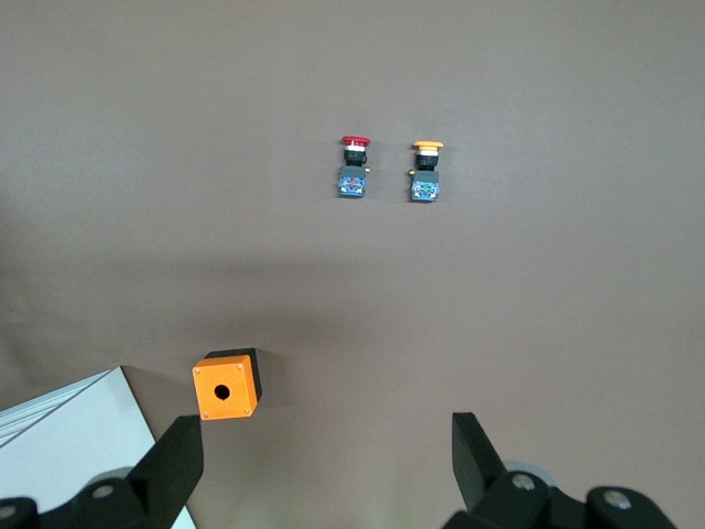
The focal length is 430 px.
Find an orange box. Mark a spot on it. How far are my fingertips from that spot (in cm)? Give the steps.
Where the fingertips would meet: at (327, 421), depth: about 16.4 cm
Orange box: at (226, 377), depth: about 57.6 cm
Ahead = object depth - fingertip depth = 57.6 - 16.4 = 41.2 cm
Right of the fingertips: about -16.4 cm
Down from the fingertips: about 9.1 cm
Total distance = sqrt(ahead^2 + right^2 + down^2) = sqrt(41.2^2 + (-16.4)^2 + 9.1^2) = 45.3 cm
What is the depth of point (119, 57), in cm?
57.4
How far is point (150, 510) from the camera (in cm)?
11.4
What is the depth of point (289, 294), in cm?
62.0
